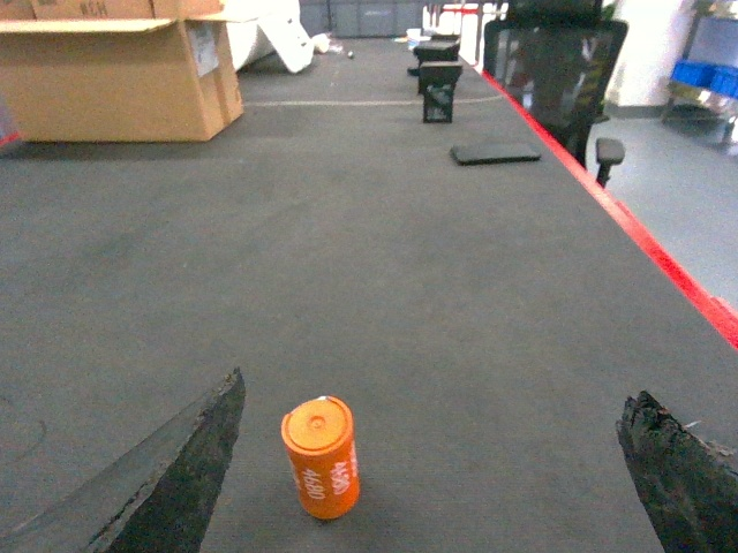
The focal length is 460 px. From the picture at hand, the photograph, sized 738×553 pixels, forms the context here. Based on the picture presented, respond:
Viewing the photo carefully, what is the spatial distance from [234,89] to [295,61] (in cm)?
64.5

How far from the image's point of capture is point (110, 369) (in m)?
0.453

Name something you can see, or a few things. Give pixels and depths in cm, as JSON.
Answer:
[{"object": "orange cap", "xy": [322, 457], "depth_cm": 27.9}]

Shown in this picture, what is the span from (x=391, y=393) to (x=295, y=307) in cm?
17.3

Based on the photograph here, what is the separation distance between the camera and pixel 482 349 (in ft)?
1.535

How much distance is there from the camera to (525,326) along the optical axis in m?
0.498

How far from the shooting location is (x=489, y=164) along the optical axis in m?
0.921

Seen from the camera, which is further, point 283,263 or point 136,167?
point 136,167

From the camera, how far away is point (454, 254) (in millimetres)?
631

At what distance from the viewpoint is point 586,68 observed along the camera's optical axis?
1.662 metres

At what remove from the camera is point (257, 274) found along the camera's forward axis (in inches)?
23.41

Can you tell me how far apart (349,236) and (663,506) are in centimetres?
61.0

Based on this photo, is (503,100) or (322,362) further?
(503,100)

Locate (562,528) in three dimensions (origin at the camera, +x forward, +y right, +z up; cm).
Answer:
(31.5, 12.6, -16.6)

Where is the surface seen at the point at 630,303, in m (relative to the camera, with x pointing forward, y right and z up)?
(0.531, 0.290, -0.020)

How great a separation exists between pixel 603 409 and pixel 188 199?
706 millimetres

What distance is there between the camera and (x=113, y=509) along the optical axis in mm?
65

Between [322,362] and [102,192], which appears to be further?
[102,192]
